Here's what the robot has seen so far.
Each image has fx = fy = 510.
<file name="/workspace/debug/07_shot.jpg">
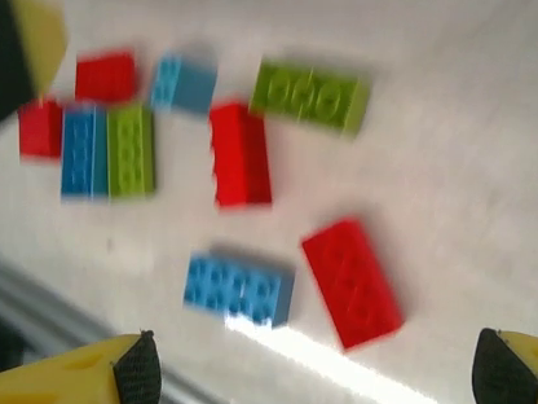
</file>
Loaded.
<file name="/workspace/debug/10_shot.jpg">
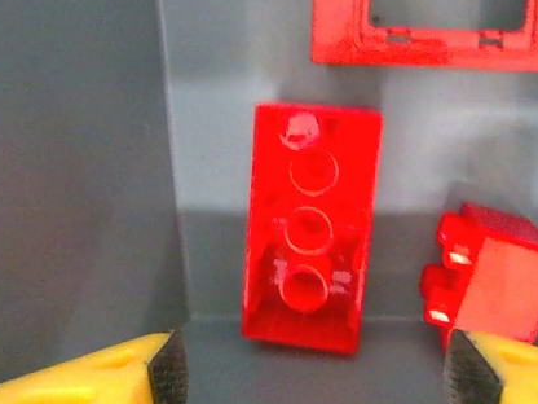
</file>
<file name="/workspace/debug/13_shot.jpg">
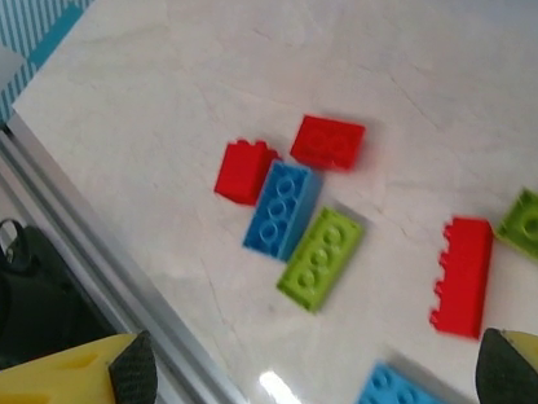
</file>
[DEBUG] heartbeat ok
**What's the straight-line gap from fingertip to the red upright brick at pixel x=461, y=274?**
about 194 mm

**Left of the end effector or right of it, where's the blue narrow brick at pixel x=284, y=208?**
left

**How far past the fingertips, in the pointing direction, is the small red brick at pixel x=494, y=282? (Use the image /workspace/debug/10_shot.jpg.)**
about 26 mm

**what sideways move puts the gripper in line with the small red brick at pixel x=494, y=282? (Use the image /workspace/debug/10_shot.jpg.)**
right 42 mm

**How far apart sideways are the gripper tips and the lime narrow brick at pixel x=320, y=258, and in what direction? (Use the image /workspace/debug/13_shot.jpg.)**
right 6 mm

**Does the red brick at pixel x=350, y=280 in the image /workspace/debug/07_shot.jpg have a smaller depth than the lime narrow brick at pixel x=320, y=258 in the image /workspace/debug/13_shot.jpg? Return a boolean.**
true

